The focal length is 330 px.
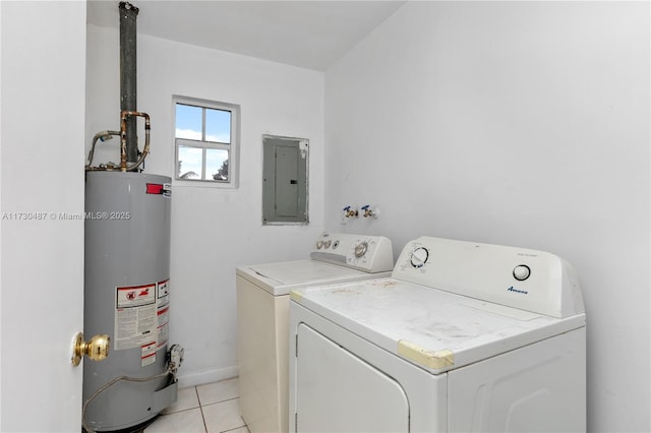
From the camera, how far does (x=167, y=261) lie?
2018 millimetres

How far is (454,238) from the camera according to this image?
165 cm

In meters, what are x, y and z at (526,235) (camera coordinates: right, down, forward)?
(0.82, 0.08, 1.33)

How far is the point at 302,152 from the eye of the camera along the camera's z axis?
282cm

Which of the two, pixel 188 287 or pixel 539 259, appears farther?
pixel 188 287

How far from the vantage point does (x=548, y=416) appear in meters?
0.91

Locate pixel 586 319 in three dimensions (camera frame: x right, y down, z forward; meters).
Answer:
(0.91, 0.36, 1.14)

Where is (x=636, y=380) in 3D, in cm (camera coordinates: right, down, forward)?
(97, 52, 102)

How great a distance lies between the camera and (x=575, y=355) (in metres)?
0.99

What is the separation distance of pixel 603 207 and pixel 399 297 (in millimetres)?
748

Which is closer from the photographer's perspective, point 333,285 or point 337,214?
point 333,285

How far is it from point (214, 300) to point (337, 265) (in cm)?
109

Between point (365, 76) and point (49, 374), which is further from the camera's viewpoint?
point (365, 76)

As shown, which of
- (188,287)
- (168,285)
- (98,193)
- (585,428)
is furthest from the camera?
(188,287)

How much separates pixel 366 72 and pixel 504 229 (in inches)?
58.5

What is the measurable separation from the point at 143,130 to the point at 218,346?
1.65 meters

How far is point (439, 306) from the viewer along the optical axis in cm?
109

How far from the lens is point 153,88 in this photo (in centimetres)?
228

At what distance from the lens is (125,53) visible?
2006 mm

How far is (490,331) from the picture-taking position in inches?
33.5

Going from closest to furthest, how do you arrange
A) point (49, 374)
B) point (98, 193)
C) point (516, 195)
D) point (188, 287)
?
point (49, 374), point (516, 195), point (98, 193), point (188, 287)

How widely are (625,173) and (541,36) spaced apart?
2.06 feet

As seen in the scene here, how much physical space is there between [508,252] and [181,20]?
7.60 feet
